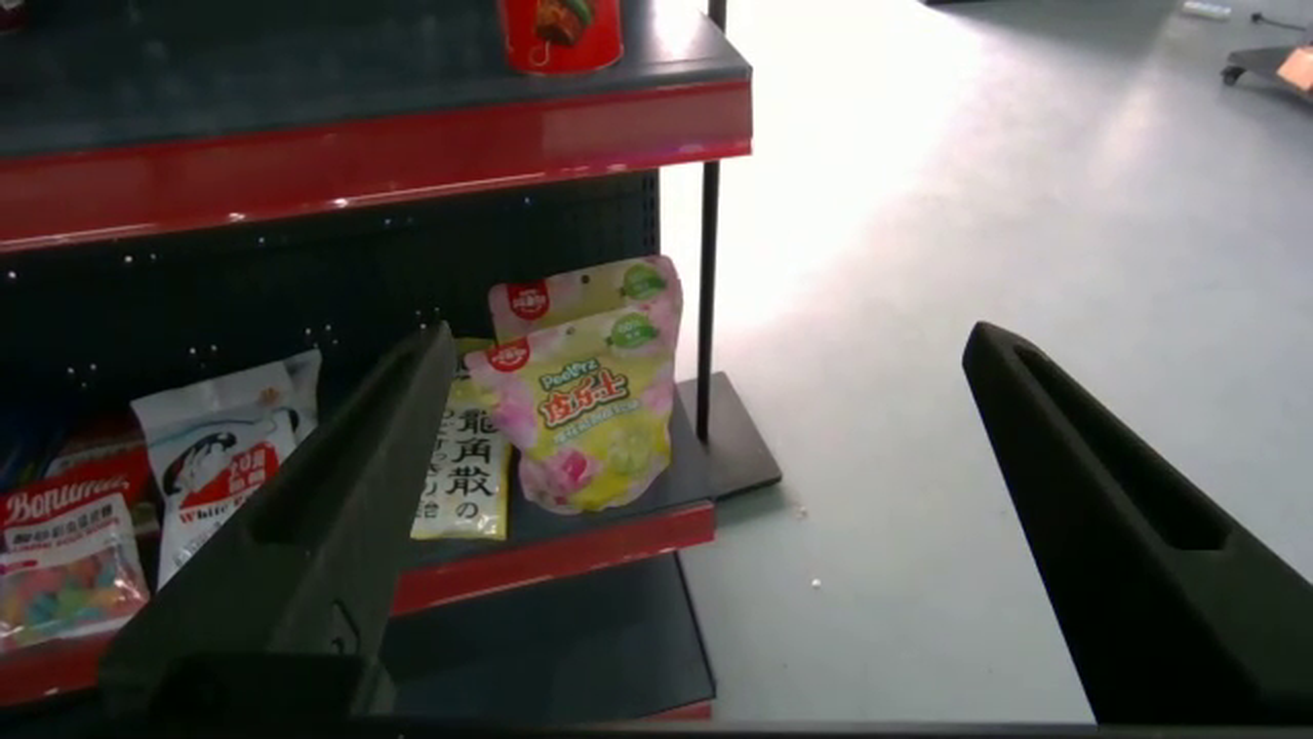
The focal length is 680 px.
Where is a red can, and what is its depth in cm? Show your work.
Position in the image: (563, 31)
Endpoints: (505, 36), (620, 36)
Size in pixels = 620 - 505 = 115 px
True size ≈ 6.0 cm
Distance = focal length · true size / size in pixels = 680 · 6.0 / 115 = 35.5 cm
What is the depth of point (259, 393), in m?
0.694
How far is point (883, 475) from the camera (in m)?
1.296
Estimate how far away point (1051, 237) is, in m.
1.808
